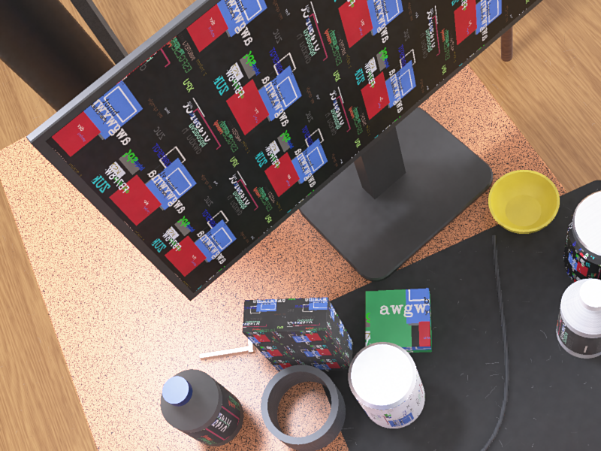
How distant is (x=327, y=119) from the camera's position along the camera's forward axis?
87.0 cm

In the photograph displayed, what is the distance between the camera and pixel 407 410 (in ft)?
3.012

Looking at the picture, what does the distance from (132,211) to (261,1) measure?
0.728ft

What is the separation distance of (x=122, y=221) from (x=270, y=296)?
35.7 centimetres

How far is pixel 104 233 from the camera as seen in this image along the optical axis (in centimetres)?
117.8

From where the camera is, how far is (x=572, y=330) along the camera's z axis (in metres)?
0.897

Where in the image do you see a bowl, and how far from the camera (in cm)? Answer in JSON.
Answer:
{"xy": [523, 201], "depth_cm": 105.4}

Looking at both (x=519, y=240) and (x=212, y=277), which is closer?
(x=212, y=277)

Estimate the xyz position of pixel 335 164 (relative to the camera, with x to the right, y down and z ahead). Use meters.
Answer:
(0.039, -0.069, 0.943)

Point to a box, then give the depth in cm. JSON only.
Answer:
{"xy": [298, 333], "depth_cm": 88.5}

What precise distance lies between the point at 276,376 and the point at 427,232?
264mm

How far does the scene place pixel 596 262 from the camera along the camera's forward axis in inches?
35.83

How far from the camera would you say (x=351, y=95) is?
869 millimetres

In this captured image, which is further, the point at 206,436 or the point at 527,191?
the point at 527,191

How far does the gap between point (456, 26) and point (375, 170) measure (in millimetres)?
210

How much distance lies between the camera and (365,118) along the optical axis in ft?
3.011

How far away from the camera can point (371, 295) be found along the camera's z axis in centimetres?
102.5

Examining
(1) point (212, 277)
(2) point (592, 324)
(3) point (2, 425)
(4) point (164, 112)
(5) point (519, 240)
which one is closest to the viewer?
(4) point (164, 112)

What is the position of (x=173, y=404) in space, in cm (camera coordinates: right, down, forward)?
(-13.6, 19.3, 90.1)

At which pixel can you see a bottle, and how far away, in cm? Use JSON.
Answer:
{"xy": [201, 407], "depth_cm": 92.0}
